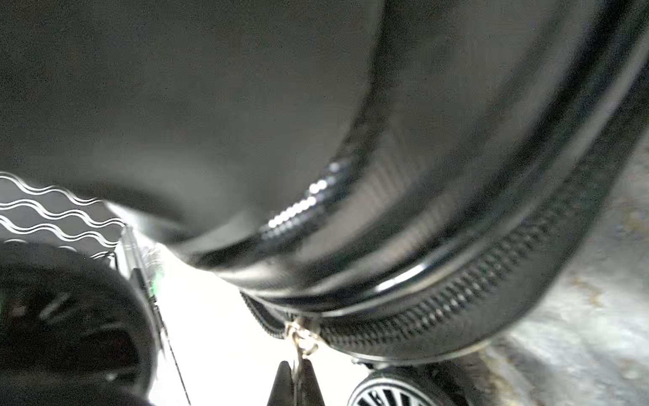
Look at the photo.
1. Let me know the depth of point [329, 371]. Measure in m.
I'd estimate 0.19m.
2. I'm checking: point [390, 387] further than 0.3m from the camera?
no
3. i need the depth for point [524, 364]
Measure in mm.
Point [524, 364] sits about 130mm away.
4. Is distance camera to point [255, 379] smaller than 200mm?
no
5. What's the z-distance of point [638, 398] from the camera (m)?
About 0.11m.
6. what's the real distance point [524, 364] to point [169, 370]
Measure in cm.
38cm or so.
